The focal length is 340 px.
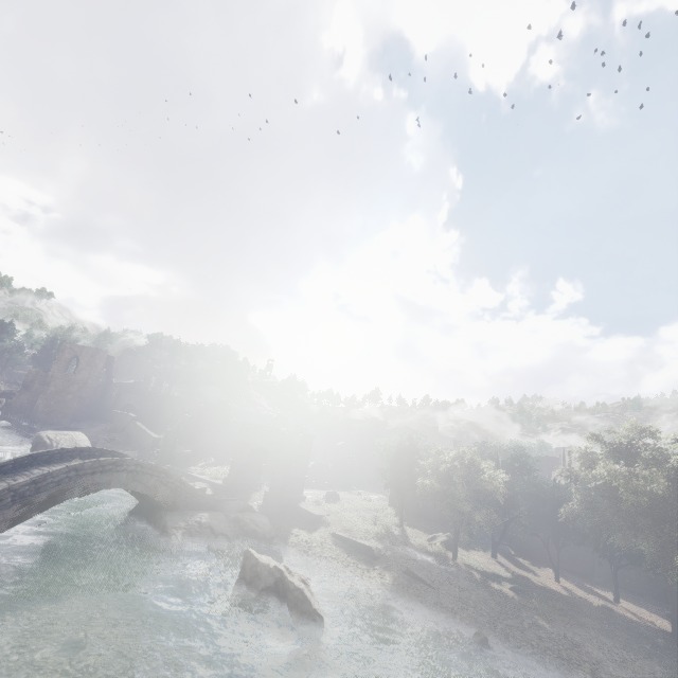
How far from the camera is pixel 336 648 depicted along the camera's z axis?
50.9 feet

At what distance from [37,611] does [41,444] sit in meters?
25.7

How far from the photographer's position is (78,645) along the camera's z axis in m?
11.9

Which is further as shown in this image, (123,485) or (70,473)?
(123,485)

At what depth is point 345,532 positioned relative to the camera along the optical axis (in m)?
26.8

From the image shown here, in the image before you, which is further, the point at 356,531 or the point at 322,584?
the point at 356,531

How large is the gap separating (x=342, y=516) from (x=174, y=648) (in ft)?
61.7

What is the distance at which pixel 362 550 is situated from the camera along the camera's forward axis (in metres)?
24.1

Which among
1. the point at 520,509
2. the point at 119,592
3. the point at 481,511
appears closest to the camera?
the point at 119,592

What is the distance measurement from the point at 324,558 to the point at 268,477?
66.2 feet

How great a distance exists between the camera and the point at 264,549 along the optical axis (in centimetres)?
2292

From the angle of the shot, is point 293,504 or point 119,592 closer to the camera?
point 119,592

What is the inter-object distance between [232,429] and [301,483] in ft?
72.5

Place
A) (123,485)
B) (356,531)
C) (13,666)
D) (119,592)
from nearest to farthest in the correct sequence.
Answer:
(13,666), (119,592), (123,485), (356,531)

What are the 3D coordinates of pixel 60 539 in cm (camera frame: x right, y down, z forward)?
(-1600, 1155, 1950)

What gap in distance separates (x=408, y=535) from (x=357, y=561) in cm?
812

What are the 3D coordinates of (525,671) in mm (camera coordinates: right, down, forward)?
(8687, 15430, 15750)

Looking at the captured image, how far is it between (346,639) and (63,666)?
11.4 meters

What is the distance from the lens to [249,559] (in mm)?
17234

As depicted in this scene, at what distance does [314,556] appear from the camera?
22.8 m

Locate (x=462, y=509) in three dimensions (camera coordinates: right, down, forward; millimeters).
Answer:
(8373, 11536, 23000)

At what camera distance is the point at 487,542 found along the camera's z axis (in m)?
33.7

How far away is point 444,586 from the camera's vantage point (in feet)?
70.5
